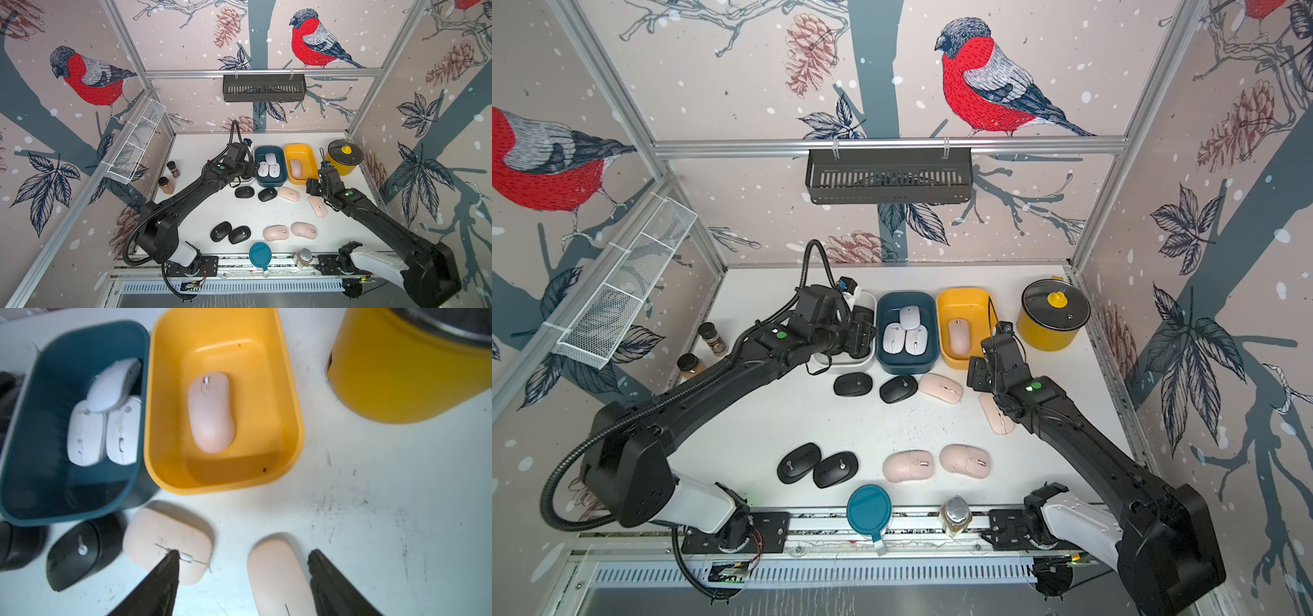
Prompt: Tell me the horizontal and vertical moves to align the end effector with the slim pink mouse near (277, 574).
Response: 33 mm to the right, 92 mm down.

Prompt: Determine whether the flat pink mouse near (167, 537) is within 300 mm of the end-effector fingertips.
Response: Yes.

Prompt: How far back from the lens is the slim pink mouse near (277, 574)?
Response: 180 mm.

